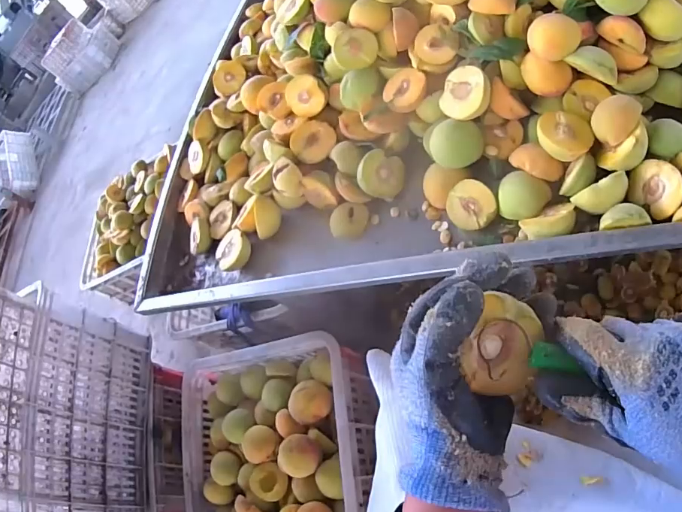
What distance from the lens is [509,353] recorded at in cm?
25.7

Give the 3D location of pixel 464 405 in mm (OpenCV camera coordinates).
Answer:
(66, 82, 238)

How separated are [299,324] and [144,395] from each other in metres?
0.372

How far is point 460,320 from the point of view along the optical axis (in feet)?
0.791

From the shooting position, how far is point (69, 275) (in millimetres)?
2129

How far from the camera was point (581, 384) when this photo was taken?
0.222 m

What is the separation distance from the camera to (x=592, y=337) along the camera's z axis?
21.8 cm

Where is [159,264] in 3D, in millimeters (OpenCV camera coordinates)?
(-353, 10, 840)

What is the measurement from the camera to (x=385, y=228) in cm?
59.6

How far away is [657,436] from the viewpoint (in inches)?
7.45

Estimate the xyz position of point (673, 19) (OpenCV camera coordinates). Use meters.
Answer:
(0.366, -0.296, 0.385)

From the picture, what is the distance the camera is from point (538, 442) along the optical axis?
0.414m

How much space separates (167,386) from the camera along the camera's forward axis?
94.0 cm
